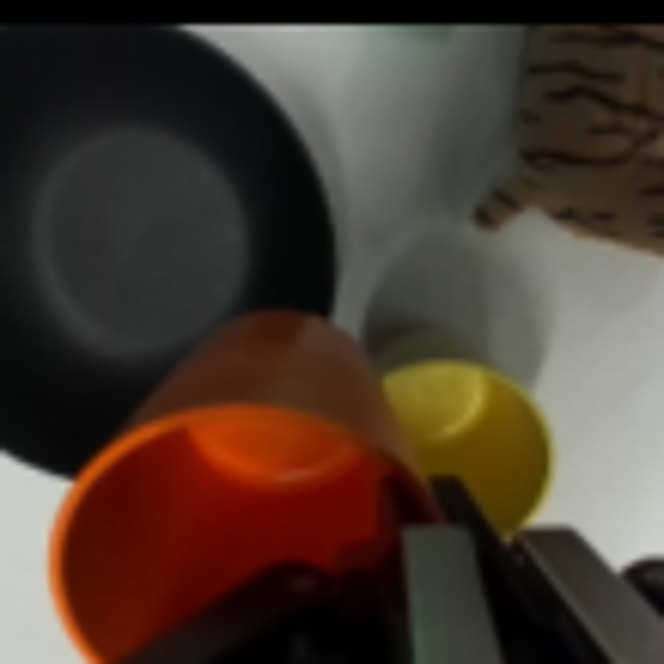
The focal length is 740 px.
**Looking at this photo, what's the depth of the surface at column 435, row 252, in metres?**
Estimated at 0.320 metres.

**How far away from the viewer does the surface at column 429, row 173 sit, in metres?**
I'd estimate 0.313 metres.

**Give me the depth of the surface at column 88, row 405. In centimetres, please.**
It's roughly 31.6 centimetres from the lens.

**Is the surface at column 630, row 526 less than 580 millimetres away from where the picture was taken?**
yes

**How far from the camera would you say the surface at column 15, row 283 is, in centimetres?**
31.7 centimetres or so.

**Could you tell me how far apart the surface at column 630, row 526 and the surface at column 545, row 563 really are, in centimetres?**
About 27.2 centimetres.

